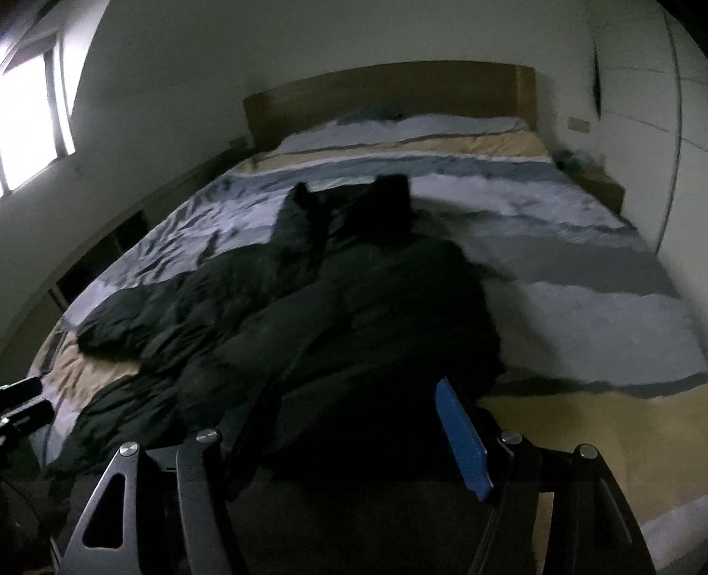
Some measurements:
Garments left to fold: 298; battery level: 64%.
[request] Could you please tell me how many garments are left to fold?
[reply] There are 298 garments left to fold.
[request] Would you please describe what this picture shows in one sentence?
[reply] A robot's grippers are in front of a black puffer jacket lying on a bed with striped bedding in a dimly lit bedroom.
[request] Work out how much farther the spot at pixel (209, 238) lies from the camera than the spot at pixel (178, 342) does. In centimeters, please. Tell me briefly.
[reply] 43.8 centimeters more distance.
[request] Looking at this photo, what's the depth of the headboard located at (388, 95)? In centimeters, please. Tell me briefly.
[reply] Somewhere near 140.3 centimeters.
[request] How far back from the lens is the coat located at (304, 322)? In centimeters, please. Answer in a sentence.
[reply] The coat located at (304, 322) sits about 25.7 centimeters away.
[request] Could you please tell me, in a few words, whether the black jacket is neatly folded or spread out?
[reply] Spread out, not folded
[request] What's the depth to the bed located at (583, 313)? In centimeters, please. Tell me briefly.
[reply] Approximately 30.9 centimeters.
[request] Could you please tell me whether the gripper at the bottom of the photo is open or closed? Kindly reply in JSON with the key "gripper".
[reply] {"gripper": "open"}
